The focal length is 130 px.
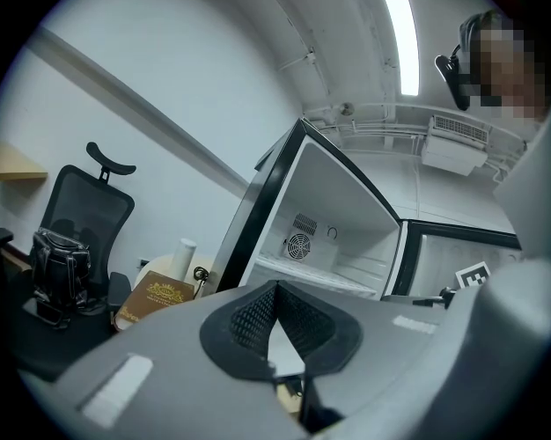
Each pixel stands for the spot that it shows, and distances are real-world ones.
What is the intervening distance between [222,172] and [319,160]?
1.069 m

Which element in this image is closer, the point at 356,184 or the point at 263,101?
the point at 356,184

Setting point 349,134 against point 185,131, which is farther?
point 349,134

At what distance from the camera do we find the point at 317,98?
140.8cm

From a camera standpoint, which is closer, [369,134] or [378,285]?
[378,285]

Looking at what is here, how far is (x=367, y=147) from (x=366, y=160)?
0.799 feet

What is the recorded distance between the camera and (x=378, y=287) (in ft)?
0.924

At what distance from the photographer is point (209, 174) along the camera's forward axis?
1003mm

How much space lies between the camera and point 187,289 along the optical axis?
0.330 metres

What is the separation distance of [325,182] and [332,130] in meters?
2.268

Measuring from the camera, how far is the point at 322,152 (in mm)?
193

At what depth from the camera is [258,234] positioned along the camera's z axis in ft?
0.496

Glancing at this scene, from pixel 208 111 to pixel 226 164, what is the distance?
1.475ft

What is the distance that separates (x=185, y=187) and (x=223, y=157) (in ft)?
1.273

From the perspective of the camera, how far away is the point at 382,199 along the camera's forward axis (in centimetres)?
25.0

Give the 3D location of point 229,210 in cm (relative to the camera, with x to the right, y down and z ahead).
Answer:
(-44.0, -8.8, 122.3)

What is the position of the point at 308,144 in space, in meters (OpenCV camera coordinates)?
(0.051, -0.116, 0.185)

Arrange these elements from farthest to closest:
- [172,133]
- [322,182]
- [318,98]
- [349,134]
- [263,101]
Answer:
[349,134], [318,98], [263,101], [172,133], [322,182]

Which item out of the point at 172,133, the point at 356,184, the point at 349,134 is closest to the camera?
the point at 356,184

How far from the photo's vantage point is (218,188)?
1.092 meters

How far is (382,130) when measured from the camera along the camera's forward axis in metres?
1.379

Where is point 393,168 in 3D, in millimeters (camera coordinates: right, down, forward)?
(1861, -812, 1614)

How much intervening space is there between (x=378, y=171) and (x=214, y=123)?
91.27 inches
